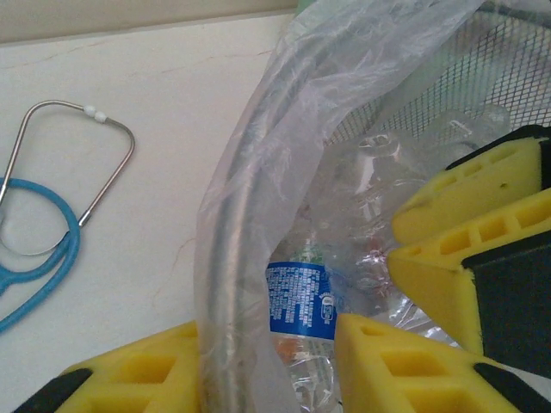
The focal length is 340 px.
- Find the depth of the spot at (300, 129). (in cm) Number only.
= 9.9
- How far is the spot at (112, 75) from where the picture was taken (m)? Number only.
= 0.404
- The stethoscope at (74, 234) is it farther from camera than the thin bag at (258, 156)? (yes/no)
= Yes
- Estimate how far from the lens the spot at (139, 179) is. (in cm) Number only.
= 36.3
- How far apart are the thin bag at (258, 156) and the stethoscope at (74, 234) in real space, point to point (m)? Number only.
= 0.302
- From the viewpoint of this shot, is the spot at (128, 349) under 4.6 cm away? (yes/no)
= No
